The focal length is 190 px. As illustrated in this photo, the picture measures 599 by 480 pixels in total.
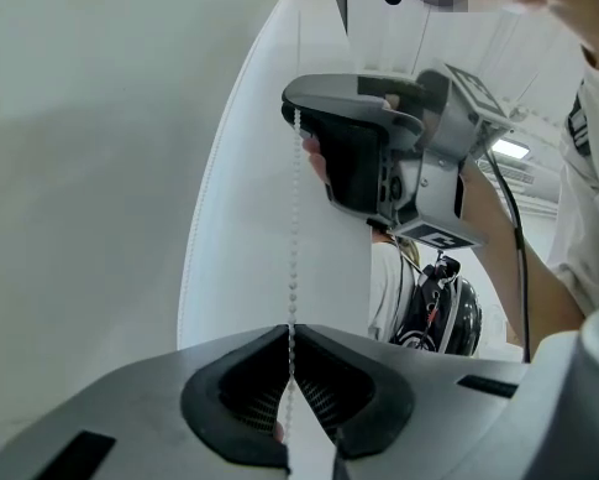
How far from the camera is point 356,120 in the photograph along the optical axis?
11.6cm

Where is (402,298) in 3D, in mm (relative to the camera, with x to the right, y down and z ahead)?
(309, 177, 518)

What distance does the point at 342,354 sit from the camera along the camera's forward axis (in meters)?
0.070

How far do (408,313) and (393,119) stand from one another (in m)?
0.568

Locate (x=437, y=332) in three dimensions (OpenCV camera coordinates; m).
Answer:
(0.394, 0.260, 0.439)

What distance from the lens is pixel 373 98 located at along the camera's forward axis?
0.335 ft

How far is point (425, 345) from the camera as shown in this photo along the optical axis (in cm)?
44.9

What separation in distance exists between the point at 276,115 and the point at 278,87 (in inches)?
2.60

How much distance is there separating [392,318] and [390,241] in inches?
9.74

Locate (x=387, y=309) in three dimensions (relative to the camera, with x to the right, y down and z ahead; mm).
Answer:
(255, 202, 504)

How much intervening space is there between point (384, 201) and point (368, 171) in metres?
0.027

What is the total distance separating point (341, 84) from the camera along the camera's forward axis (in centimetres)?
10.8

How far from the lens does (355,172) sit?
0.144 m

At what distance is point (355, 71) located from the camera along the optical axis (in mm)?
242

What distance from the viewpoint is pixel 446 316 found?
445 millimetres

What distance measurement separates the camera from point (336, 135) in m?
0.136
